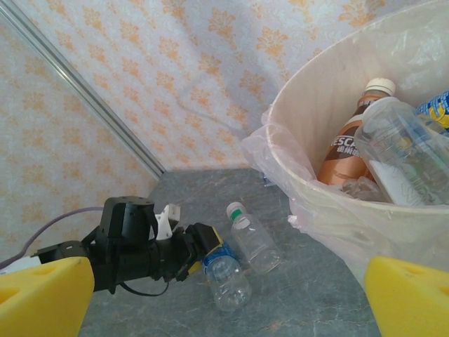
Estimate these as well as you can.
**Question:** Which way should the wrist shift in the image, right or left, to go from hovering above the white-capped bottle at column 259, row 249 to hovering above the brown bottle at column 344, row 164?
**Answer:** right

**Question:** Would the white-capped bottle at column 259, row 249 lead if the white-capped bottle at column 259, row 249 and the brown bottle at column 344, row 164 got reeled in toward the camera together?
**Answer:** no

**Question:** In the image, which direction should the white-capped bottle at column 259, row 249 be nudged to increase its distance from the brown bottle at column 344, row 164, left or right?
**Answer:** left

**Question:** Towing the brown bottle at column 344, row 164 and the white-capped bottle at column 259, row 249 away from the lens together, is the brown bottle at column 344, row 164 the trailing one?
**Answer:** yes

